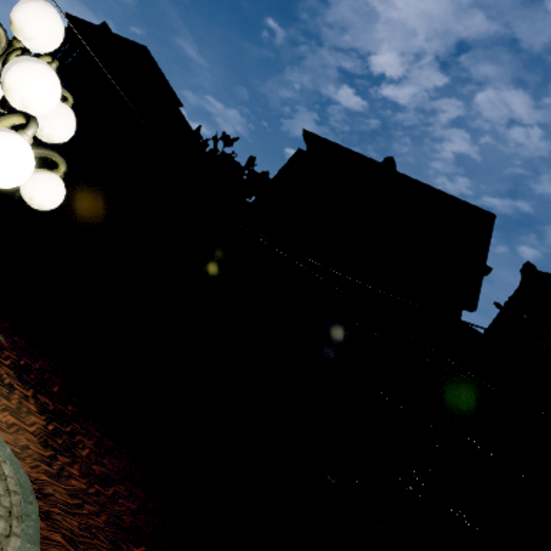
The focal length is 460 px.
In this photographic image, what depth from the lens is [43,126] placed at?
256cm

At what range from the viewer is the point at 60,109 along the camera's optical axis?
2.58 meters

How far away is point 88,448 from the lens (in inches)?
317

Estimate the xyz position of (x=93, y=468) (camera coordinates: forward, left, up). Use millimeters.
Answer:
(7544, 3102, -3309)

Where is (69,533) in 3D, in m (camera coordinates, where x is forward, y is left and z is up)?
(5.59, 2.63, -3.29)

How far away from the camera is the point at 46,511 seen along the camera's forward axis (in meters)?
5.63

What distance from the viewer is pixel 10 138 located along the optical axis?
1.89 metres

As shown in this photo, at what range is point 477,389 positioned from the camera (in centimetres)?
1509

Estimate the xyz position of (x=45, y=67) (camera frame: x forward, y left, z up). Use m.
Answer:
(2.08, 1.04, 0.92)

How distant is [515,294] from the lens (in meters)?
21.5

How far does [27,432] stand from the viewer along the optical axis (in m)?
6.99

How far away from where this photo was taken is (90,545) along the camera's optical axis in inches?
223
